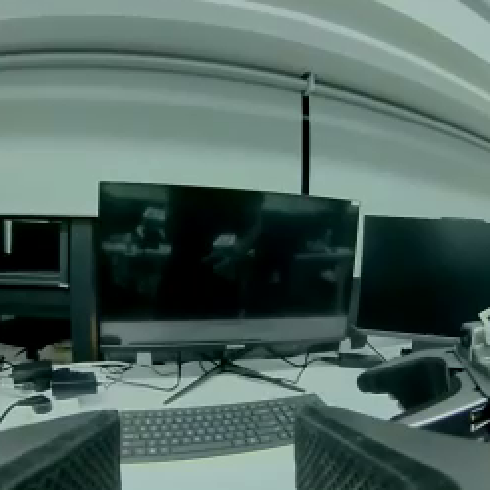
Please work out how wide the wide dark monitor located at (198, 265) is. Answer in inches. Digits only. Answer: 13.9
Nearer to camera: the keyboard located at (198, 433), or the wide dark monitor located at (198, 265)? Answer: keyboard
